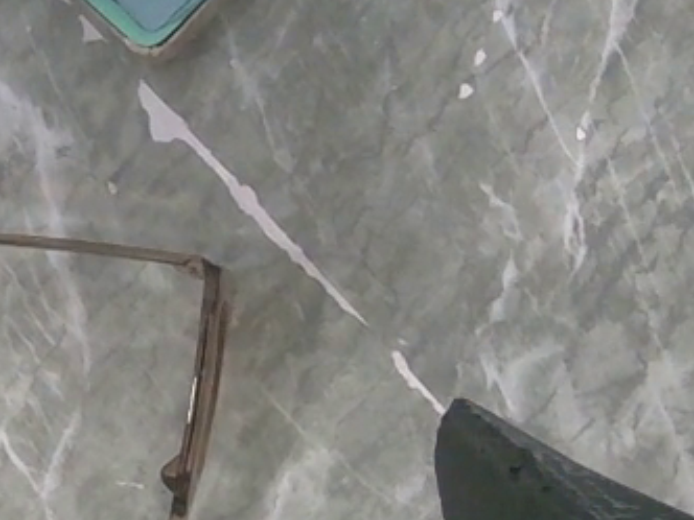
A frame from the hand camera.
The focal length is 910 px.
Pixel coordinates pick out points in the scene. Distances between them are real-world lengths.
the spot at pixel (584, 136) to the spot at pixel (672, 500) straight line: 109 mm
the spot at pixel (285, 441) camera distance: 273 mm
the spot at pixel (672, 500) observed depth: 273 mm
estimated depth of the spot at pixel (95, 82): 280 mm
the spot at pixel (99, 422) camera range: 273 mm
